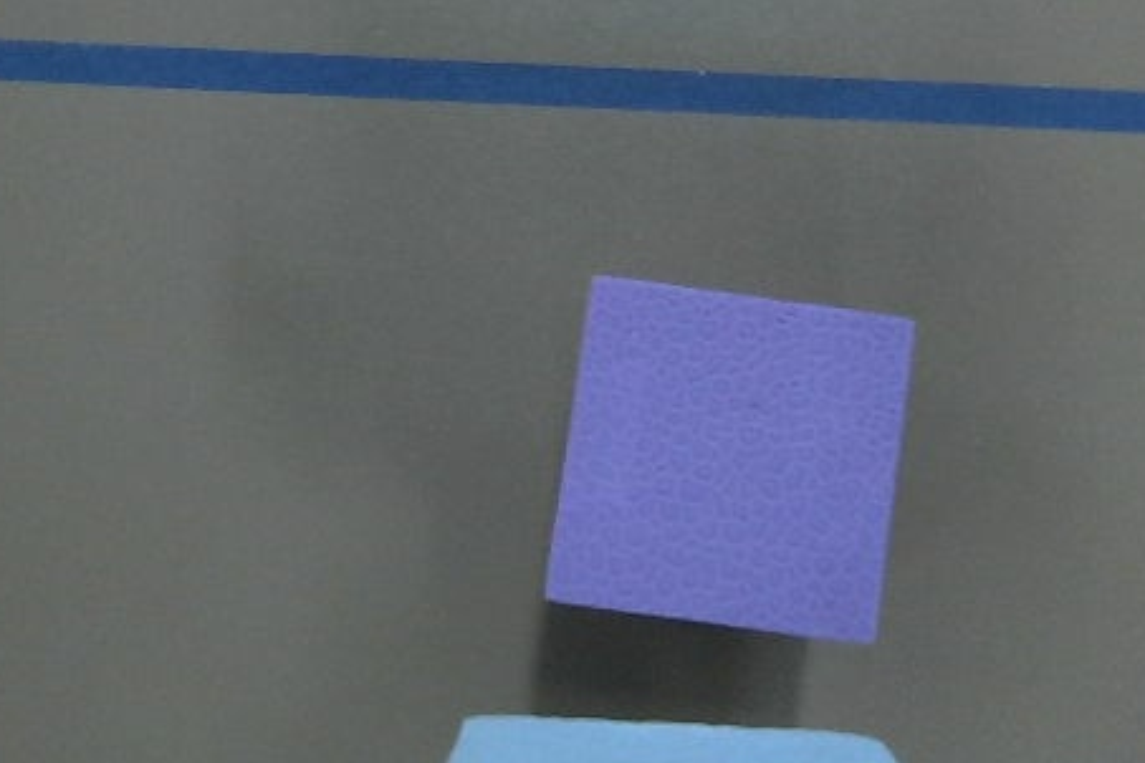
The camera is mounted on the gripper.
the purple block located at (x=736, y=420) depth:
21.4 centimeters.
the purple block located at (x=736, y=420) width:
6.0 centimeters.
